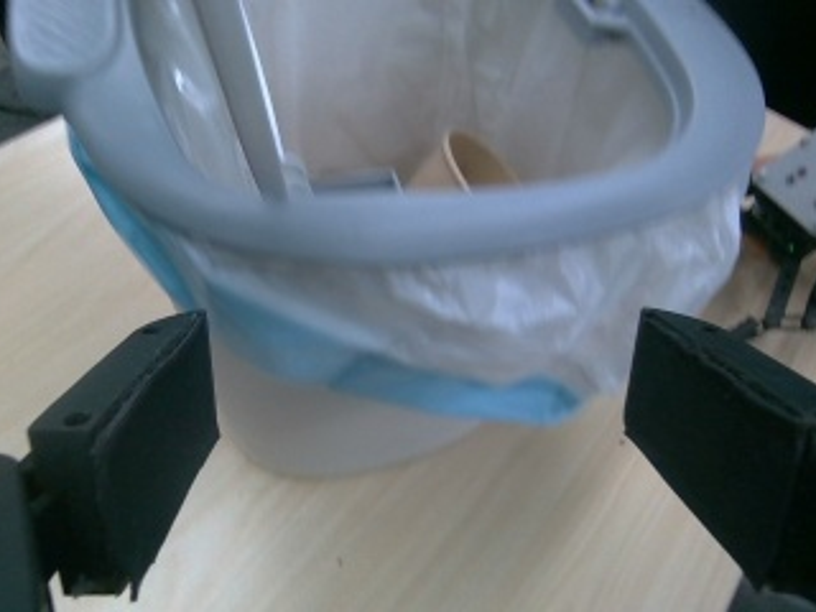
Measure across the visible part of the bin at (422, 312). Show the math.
Real span ≈ 17.5 cm
Edges: (123, 237), (738, 237)
Span in pixels = 738 - 123 = 615 px
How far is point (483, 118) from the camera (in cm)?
30.1
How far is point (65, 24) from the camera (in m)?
0.137
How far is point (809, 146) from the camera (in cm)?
33.5
